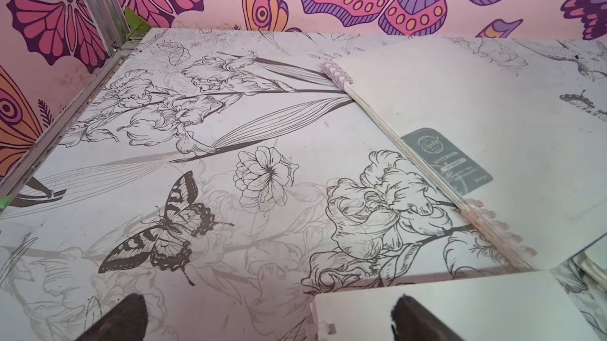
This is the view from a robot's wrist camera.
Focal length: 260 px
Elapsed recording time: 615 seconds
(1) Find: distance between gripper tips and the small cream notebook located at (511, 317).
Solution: 15.6 centimeters.
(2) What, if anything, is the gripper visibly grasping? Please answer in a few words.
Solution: Nothing visibly grasped
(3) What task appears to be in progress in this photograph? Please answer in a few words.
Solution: Possibly handling stationery on a table
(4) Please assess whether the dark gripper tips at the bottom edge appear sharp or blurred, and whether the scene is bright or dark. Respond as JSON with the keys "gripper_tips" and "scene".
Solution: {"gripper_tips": "blurred", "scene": "bright"}
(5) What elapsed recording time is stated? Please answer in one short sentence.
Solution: The stated elapsed recording time is 615 seconds.
